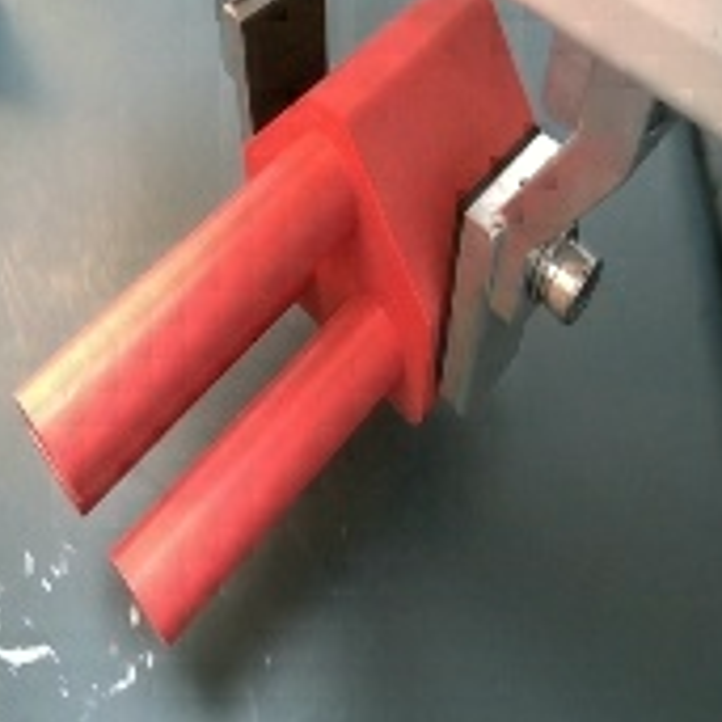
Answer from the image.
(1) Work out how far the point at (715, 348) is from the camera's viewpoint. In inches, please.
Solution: Roughly 7.3 inches.
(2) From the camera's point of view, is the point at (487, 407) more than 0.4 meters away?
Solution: No.
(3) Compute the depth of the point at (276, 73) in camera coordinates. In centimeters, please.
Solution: Roughly 15.0 centimeters.
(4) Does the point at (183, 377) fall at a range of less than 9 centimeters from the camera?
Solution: No.
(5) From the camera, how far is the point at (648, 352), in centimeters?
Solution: Roughly 18.3 centimeters.
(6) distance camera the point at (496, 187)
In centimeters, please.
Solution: Roughly 11.7 centimeters.
